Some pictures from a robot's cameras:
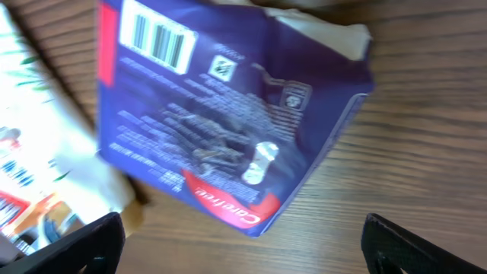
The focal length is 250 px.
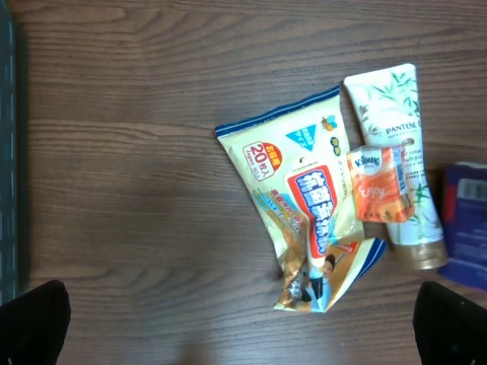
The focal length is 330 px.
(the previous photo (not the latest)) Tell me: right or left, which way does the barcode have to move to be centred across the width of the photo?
Right
